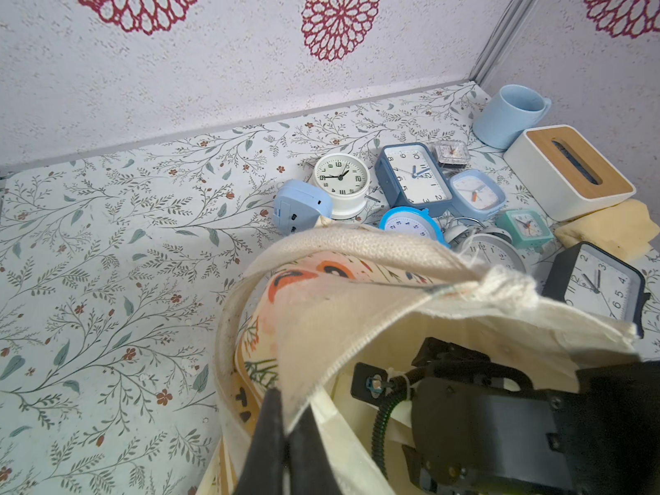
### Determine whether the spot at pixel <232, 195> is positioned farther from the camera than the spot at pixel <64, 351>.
Yes

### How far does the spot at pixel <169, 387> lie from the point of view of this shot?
33.4 centimetres

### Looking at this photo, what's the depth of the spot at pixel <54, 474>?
27.1 centimetres

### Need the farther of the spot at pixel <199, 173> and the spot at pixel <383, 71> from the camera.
The spot at pixel <383, 71>

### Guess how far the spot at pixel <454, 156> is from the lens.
60.7 centimetres

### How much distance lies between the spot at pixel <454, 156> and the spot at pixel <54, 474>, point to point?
77.3 centimetres

